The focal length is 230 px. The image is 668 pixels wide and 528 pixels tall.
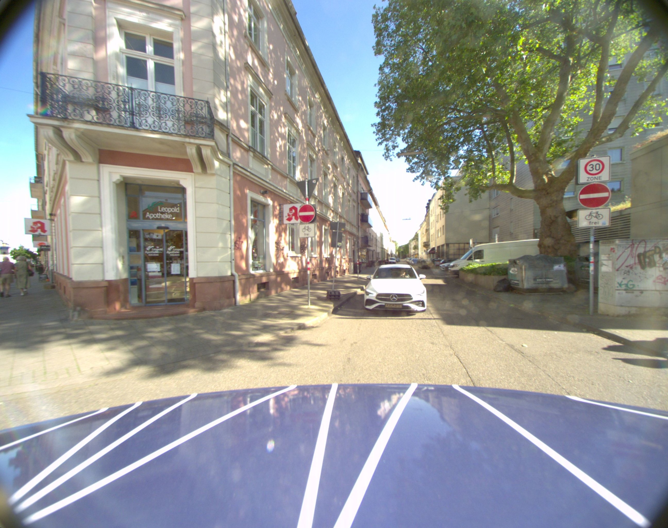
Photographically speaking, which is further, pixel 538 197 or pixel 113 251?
pixel 538 197

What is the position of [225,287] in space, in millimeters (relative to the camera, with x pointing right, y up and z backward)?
(-3117, -599, -6675)

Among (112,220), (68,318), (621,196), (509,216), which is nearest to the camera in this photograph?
(112,220)

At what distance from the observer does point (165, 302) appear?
27.2 feet

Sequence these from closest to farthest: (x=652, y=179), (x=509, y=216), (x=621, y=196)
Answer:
(x=652, y=179) → (x=621, y=196) → (x=509, y=216)

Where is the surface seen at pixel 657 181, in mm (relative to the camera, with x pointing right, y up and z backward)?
(16509, 4359, -12034)

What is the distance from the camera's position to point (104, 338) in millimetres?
4828

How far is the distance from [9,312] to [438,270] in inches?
1439

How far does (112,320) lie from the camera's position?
5719 mm

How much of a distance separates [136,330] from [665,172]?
22.7 m

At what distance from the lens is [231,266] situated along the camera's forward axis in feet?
22.6

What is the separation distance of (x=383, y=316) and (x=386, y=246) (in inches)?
2787

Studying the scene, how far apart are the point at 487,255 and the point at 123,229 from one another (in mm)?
20589

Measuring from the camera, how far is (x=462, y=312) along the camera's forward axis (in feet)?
26.7

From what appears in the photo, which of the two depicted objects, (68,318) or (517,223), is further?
(517,223)

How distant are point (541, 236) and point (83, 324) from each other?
19700 millimetres

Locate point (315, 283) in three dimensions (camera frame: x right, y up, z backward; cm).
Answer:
(-113, -95, -1357)

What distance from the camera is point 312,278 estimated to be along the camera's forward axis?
13.4 metres

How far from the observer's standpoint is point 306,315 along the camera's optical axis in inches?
271

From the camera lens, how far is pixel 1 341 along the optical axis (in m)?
4.73

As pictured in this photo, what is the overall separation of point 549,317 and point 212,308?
981cm

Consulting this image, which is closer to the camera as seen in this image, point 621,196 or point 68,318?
point 68,318

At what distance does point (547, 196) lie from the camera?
12.8 meters
